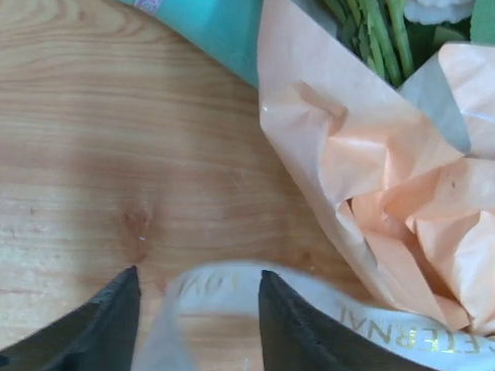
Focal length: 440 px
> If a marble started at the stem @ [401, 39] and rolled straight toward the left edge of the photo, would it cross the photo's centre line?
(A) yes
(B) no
A
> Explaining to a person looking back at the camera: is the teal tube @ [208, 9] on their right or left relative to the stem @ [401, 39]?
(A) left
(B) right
B
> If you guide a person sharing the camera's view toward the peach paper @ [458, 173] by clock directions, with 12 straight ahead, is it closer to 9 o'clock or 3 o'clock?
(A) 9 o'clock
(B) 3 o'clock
B
